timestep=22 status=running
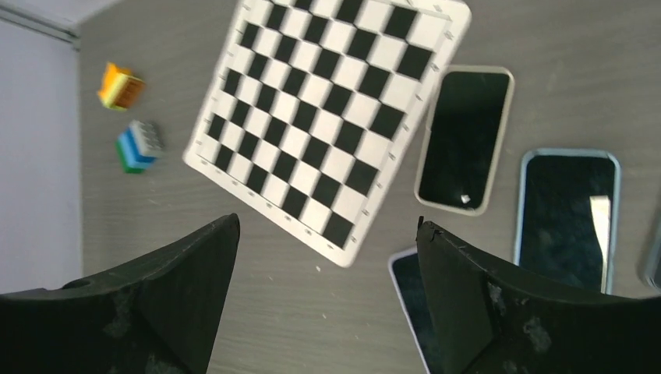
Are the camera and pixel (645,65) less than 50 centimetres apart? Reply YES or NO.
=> YES
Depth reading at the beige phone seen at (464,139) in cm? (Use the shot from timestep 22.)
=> Roughly 35.6 centimetres
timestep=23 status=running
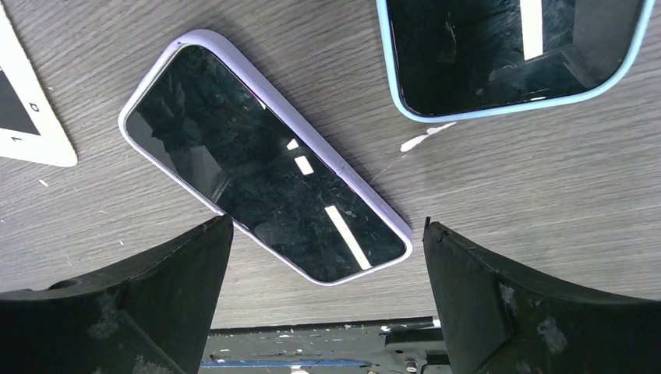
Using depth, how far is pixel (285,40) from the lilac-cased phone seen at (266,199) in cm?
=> Roughly 7.9 centimetres
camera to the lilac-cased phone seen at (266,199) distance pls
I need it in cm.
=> Roughly 17.6 centimetres
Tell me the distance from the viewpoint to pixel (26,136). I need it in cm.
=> Roughly 18.7 centimetres
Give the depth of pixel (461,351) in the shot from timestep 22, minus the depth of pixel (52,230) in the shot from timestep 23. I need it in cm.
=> -15.3 centimetres
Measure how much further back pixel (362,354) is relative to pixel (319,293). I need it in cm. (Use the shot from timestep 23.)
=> Roughly 5.4 centimetres
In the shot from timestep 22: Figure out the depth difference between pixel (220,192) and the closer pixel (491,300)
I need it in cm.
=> Roughly 44.9 centimetres
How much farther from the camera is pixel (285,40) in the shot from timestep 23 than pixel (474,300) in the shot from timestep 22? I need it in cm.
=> 4.2 centimetres
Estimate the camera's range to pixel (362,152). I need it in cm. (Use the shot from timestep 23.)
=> Roughly 16.0 centimetres
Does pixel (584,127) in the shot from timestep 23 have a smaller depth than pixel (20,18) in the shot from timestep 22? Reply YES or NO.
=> YES
